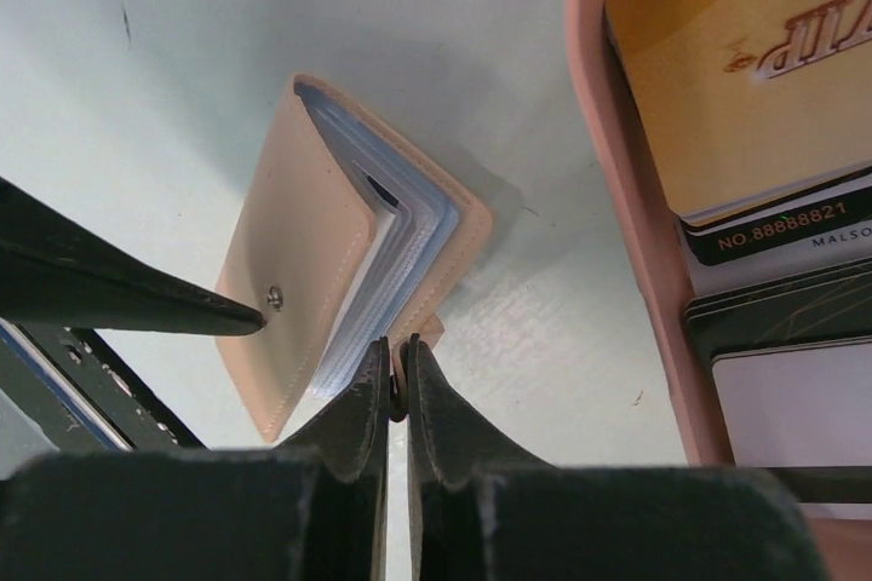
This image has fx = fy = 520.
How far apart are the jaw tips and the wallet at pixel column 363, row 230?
The straight-line distance between the gripper tips and the wallet at pixel column 363, row 230 is 3.8 centimeters.

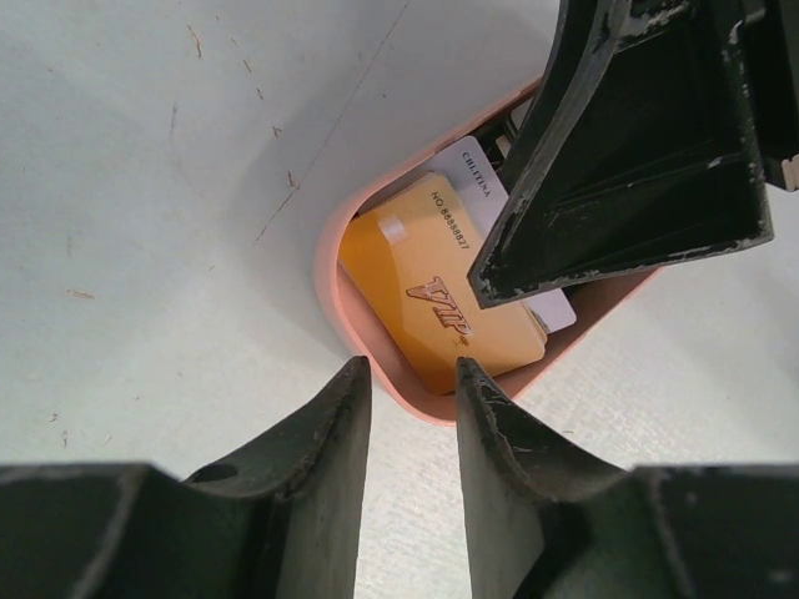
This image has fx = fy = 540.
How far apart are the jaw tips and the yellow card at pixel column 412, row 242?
The straight-line distance between the gripper tips and the yellow card at pixel column 412, row 242 is 6.9 centimeters.

